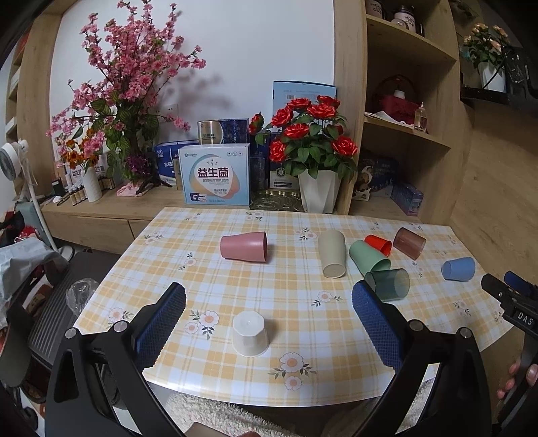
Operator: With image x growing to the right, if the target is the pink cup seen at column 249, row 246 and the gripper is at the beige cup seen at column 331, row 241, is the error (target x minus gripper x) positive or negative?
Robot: negative
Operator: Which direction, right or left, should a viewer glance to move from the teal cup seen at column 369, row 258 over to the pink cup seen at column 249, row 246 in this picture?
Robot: left
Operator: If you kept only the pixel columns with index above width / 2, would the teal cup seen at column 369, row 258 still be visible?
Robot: yes
